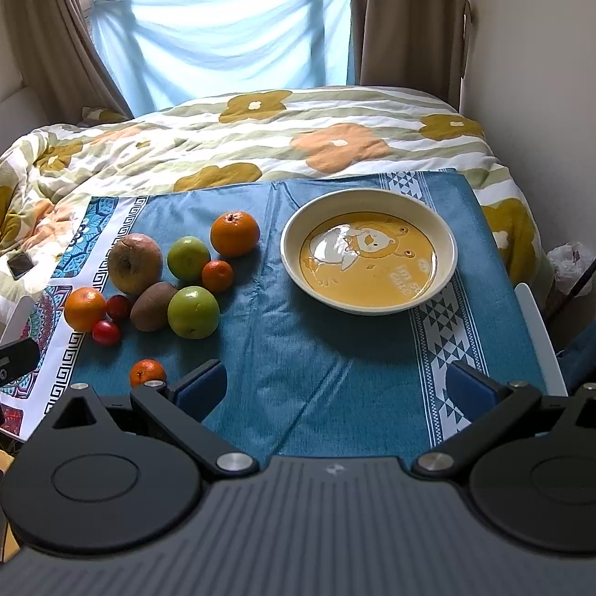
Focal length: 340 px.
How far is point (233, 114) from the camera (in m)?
1.160
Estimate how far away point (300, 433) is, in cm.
27.7
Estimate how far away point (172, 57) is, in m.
1.294
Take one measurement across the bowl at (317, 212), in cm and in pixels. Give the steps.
Actual size ≈ 19.9 cm
Opposite edges: (280, 251), (457, 251)
Size in pixels = 457 - 280 = 177 px
